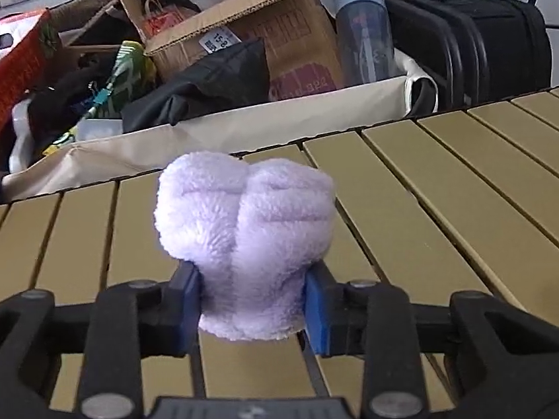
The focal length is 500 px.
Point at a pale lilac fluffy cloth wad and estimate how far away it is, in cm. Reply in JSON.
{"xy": [251, 226], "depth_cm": 13.4}
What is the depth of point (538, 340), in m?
0.074
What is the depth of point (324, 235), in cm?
13.9
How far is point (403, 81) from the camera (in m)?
0.531
